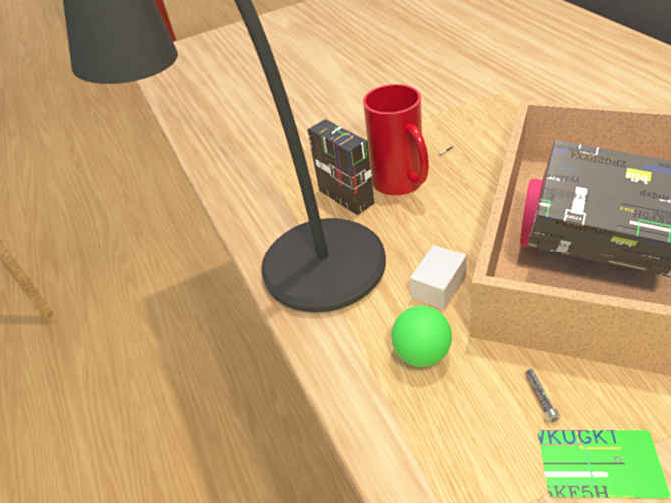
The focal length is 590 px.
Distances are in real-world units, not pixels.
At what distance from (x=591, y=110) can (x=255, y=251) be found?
1.351 feet

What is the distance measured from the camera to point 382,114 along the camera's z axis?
0.636m

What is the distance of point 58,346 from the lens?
5.148 ft

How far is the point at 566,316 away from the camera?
1.589 feet

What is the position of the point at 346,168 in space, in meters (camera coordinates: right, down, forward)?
(0.013, -0.092, 0.653)

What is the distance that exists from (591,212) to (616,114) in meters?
0.243

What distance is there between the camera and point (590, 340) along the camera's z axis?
0.494 metres

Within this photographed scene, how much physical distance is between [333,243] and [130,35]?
0.992ft

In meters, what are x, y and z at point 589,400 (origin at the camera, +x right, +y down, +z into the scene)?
(0.211, 0.124, 0.485)

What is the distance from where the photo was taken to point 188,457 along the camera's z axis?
4.222 ft

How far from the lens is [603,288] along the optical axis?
1.846 feet

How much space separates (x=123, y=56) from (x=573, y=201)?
35.8 centimetres

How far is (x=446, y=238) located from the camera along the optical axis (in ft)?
2.119

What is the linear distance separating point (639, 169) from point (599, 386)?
0.184 metres

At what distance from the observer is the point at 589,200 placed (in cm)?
47.4

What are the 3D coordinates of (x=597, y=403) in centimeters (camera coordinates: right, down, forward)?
(21.7, 12.6, 48.2)

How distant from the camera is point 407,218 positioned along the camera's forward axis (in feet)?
2.225
